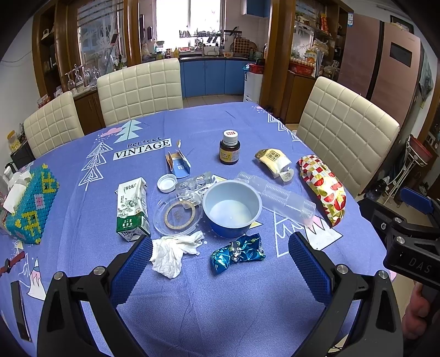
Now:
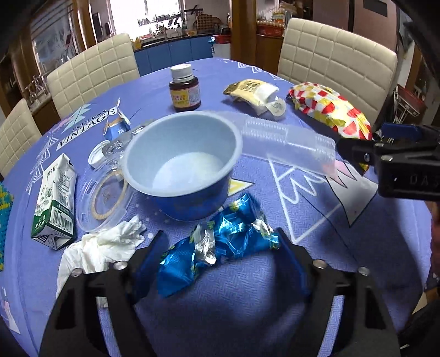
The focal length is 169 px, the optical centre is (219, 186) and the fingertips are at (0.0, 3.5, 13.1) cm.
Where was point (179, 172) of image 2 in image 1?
[224, 210]
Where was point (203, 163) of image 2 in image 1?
[238, 208]
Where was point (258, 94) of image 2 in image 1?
[277, 164]
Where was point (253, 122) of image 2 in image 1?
[270, 186]
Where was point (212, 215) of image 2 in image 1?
[239, 237]
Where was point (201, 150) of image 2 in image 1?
[238, 200]
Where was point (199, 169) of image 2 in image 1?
[235, 211]
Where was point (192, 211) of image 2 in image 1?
[231, 234]
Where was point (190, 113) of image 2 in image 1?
[237, 182]
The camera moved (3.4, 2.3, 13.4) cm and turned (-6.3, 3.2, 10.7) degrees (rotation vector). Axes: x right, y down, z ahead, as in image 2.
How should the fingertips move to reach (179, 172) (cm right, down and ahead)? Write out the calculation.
Same point in image 1: (224, 210)
Lens distortion: small
Without the rotation = (224, 210) rotated by (6.3, -3.2, -10.7) degrees = (217, 191)
Parallax in x = 217 − 179 = 38 px
Pixels from centre = 217 − 219 = -2 px
Depth = (focal length × move right − pixels from centre × move ahead) ÷ parallax = (169 × 3.4 − (-2) × 13.4) ÷ 38 = (574.6 − (-26.8)) ÷ 38 = 601.4 ÷ 38 = 15.8 cm
Right of the camera = (x − centre x) × depth ÷ focal length = (179 − 219) × 15.8 ÷ 169 = -3.7 cm
Down from the camera = (y − centre y) × depth ÷ focal length = (172 − 186) × 15.8 ÷ 169 = -1.3 cm
From the fingertips = (right, down, depth) − fingertips = (-3.7, -1.3, 15.8) − (0.0, 3.5, 13.1) = (-3.7, -4.8, 2.7) cm
Would the fingertips close on that exact spot? no
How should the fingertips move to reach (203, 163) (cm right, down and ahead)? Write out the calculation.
Same point in image 1: (238, 208)
Lens distortion: small
Without the rotation = (238, 208) rotated by (6.3, -3.2, -10.7) degrees = (230, 186)
Parallax in x = 230 − 203 = 27 px
Pixels from centre = 230 − 219 = 11 px
Depth = (focal length × move right − pixels from centre × move ahead) ÷ parallax = (169 × 3.4 − 11 × 13.4) ÷ 27 = (574.6 − 147.4) ÷ 27 = 427.2 ÷ 27 = 15.8 cm
Right of the camera = (x − centre x) × depth ÷ focal length = (203 − 219) × 15.8 ÷ 169 = -1.5 cm
Down from the camera = (y − centre y) × depth ÷ focal length = (163 − 186) × 15.8 ÷ 169 = -2.2 cm
From the fingertips = (right, down, depth) − fingertips = (-1.5, -2.2, 15.8) − (0.0, 3.5, 13.1) = (-1.5, -5.7, 2.7) cm
Would the fingertips close on that exact spot? no
